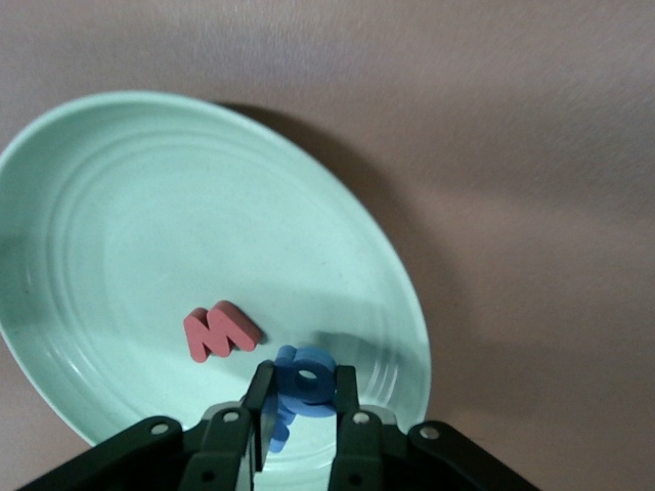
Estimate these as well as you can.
* **lens-to-green plate located at (154, 204) distance:** 17 cm
* **sensor-to-point (63, 45) distance:** 15 cm
* **distance from camera to point (189, 476):** 9 cm
* **point (493, 250) camera distance:** 14 cm
